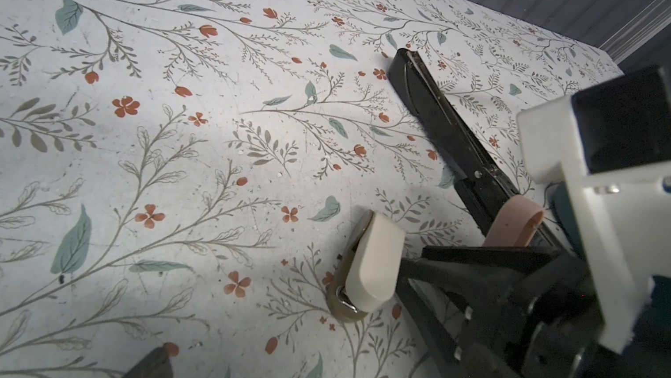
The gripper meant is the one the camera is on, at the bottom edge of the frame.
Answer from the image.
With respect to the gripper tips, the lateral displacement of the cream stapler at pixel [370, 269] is three centimetres right.
